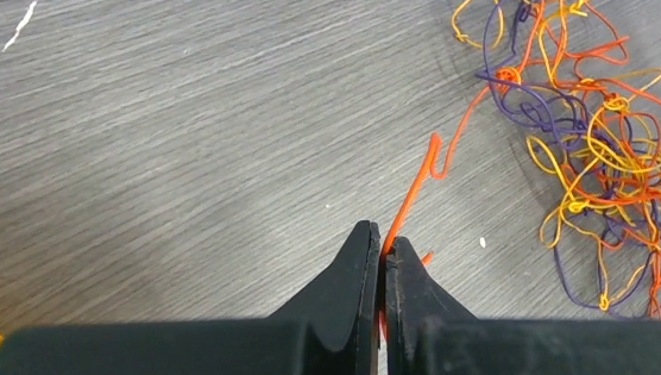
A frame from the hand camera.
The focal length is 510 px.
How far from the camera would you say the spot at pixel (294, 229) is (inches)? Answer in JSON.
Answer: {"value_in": 9.8}
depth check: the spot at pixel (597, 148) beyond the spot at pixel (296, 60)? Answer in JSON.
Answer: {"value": true}
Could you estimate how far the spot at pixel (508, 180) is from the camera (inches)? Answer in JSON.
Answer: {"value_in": 11.8}
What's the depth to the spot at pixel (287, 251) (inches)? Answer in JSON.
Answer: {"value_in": 9.8}
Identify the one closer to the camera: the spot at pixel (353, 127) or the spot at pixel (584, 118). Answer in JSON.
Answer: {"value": "spot at pixel (353, 127)"}
